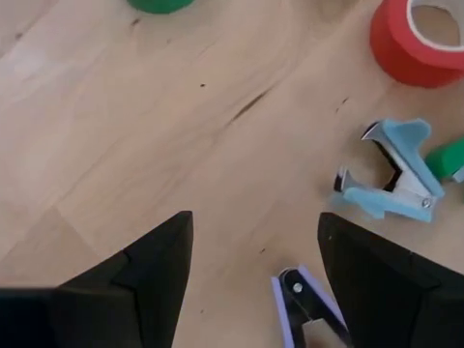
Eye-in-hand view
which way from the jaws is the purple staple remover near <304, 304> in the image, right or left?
right
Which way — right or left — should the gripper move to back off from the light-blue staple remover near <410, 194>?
left
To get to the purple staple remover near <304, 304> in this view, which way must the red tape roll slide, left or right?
left
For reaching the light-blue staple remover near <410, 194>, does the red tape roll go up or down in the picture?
down
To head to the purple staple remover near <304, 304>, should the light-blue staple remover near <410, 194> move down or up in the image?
down
